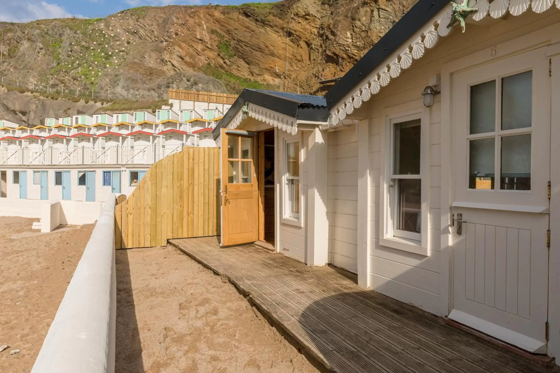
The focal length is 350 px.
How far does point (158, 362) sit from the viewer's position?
2895 mm

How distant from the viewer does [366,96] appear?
351cm

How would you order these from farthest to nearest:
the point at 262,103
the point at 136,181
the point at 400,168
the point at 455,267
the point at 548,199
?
1. the point at 136,181
2. the point at 262,103
3. the point at 400,168
4. the point at 455,267
5. the point at 548,199

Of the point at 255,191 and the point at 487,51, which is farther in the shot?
the point at 255,191

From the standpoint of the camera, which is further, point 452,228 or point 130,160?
point 130,160

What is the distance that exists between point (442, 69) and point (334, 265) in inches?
121

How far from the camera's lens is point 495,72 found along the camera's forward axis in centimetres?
279

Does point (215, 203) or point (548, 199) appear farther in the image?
point (215, 203)

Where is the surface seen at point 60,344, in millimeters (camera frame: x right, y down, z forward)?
(-888, 640, 1406)

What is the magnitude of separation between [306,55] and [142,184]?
3248 centimetres

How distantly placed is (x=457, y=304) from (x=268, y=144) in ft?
16.8

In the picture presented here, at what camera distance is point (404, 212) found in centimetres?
378

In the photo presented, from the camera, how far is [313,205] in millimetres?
5082

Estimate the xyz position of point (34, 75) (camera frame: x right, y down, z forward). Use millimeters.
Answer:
(-34920, -15822, 49281)

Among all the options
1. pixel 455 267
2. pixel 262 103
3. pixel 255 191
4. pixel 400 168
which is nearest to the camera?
pixel 455 267

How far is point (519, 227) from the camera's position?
2613 millimetres

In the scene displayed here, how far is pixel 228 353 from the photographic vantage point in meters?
3.04

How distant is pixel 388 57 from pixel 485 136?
1097 millimetres

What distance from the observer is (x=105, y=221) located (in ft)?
18.5

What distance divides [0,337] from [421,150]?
480 centimetres

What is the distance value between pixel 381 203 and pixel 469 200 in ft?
3.40

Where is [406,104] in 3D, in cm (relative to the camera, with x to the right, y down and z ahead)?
(133, -86, 366)

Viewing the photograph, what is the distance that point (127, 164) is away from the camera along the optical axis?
65.3ft
